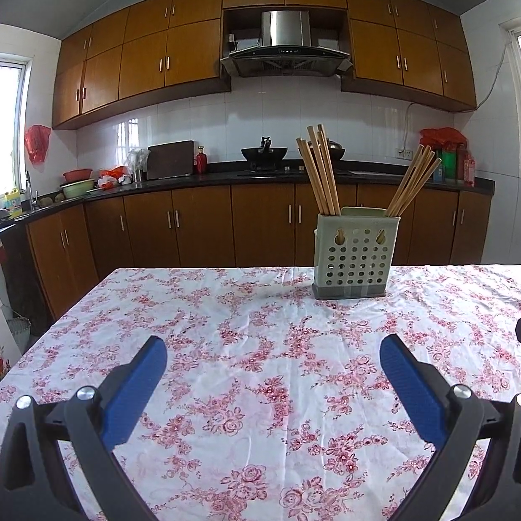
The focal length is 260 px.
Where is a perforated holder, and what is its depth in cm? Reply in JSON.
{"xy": [356, 241], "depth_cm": 38.7}
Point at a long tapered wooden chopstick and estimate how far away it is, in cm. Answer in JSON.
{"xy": [319, 194], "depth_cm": 34.1}
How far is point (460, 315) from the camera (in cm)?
35.2
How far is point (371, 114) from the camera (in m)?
1.764
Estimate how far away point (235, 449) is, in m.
0.183
